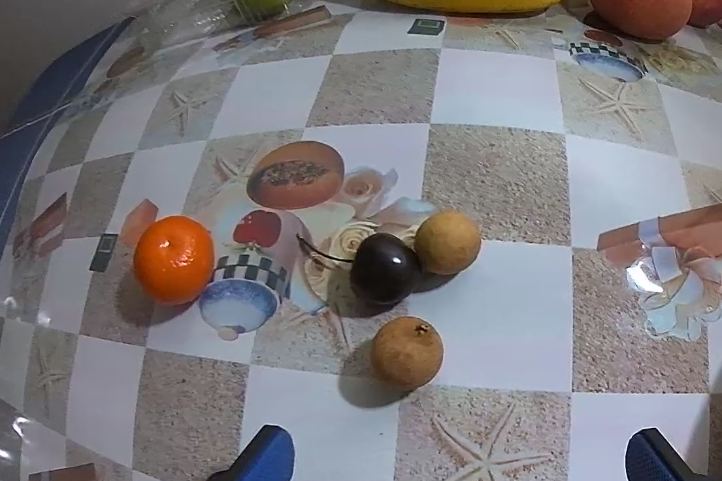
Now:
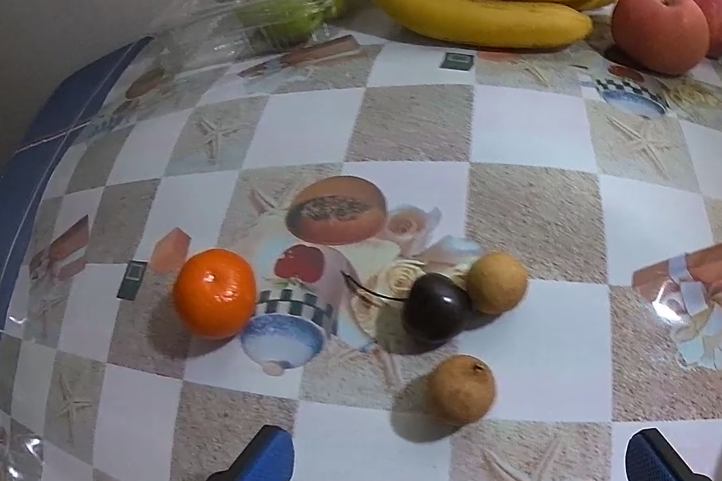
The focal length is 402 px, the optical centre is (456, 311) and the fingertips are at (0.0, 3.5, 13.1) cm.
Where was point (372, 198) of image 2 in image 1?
[330, 162]
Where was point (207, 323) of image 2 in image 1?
[166, 290]
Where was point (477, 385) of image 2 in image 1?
[419, 347]
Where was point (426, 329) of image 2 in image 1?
[376, 291]
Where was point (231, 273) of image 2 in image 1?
[187, 239]
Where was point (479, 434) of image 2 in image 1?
[428, 400]
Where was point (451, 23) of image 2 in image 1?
out of view
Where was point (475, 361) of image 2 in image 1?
[421, 322]
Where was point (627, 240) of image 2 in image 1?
[594, 201]
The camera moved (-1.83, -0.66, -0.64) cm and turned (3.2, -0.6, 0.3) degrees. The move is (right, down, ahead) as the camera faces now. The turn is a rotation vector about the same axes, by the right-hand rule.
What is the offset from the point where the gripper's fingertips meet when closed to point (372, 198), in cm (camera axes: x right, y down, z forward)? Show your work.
Same point in image 1: (330, 162)
Lens distortion: too large to triangulate
Estimated depth ≈ 19.1 cm
Right of the camera ≈ -4.2 cm
Down from the camera ≈ -5.6 cm
Offset = (right, down, depth) − fingertips = (-4.2, -5.6, 19.1) − (0.0, 3.5, 13.1) = (-4.2, -9.1, 6.0) cm
Between the fingers? no
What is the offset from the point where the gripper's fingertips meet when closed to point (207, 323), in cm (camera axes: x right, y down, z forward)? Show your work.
Same point in image 1: (166, 290)
Lens distortion: too large to triangulate
Estimated depth ≈ 14.6 cm
Right of the camera ≈ -10.5 cm
Down from the camera ≈ 0.5 cm
Offset = (right, down, depth) − fingertips = (-10.5, 0.5, 14.6) − (0.0, 3.5, 13.1) = (-10.5, -3.0, 1.5) cm
Between the fingers? no
